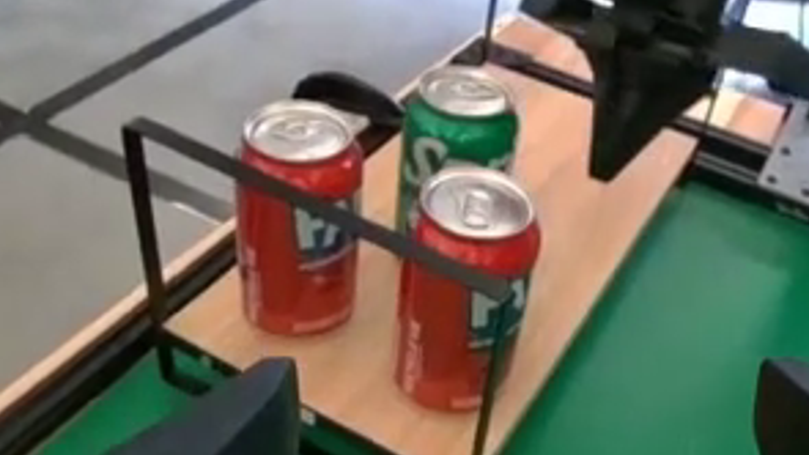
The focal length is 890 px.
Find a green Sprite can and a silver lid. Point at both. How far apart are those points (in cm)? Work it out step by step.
Green Sprite can: pixel (459, 127), depth ≈ 47.6 cm
Silver lid: pixel (478, 206), depth ≈ 42.3 cm
Difference across the image ≈ 4.6 cm
Depth difference = 47.6 - 42.3 = 5.3 cm
Distance = √(difference across the image² + depth difference²) = √(4.6² + 5.3²) = 7.0 cm
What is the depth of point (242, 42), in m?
2.65
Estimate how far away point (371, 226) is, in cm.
37.8
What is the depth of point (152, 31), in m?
2.64
